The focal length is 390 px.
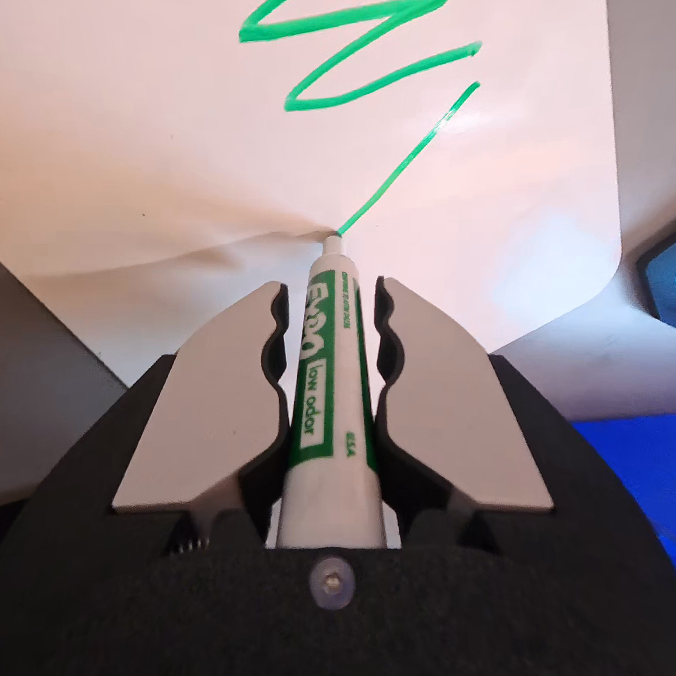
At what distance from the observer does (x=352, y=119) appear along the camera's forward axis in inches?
5.25

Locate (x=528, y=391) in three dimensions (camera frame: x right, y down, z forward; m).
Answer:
(0.041, 0.011, 0.085)

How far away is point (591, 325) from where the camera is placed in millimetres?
214

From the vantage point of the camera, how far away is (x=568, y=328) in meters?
0.212

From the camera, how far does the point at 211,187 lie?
0.442 ft

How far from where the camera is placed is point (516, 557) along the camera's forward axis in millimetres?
58

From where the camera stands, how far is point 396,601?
1.99 inches

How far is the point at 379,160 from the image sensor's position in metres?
0.143

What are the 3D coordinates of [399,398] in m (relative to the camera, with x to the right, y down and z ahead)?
(0.013, 0.012, 0.083)

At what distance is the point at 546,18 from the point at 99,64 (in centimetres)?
15.0

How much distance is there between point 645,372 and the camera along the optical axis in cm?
24.7

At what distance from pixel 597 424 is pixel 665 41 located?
8.19 inches

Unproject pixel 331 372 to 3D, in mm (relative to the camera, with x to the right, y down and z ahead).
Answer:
(-1, 7, 87)

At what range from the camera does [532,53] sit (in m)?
0.135
